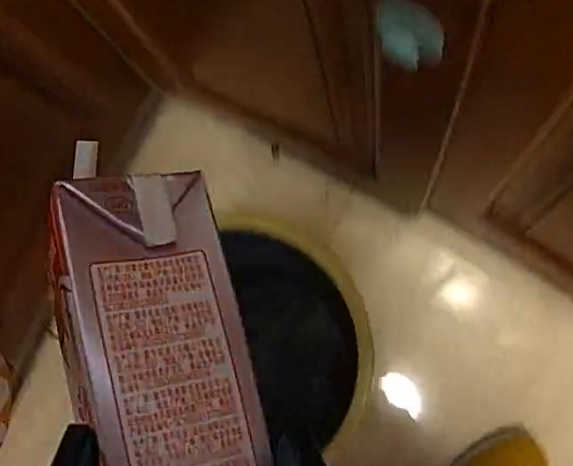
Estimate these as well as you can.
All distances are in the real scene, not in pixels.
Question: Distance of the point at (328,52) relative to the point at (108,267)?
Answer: That's roughly 0.257 m.

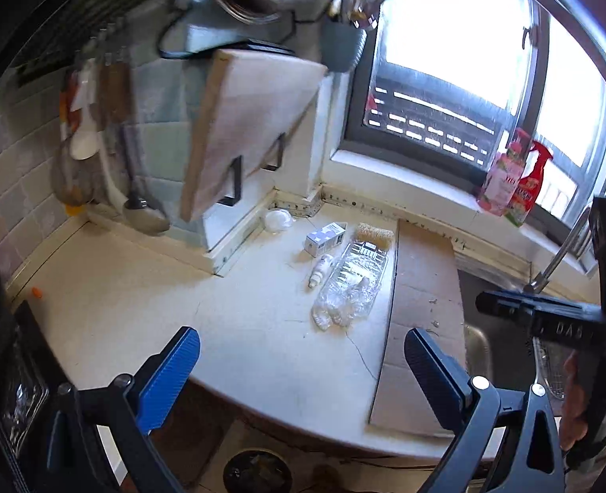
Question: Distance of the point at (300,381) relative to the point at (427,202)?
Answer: That's roughly 0.534 m.

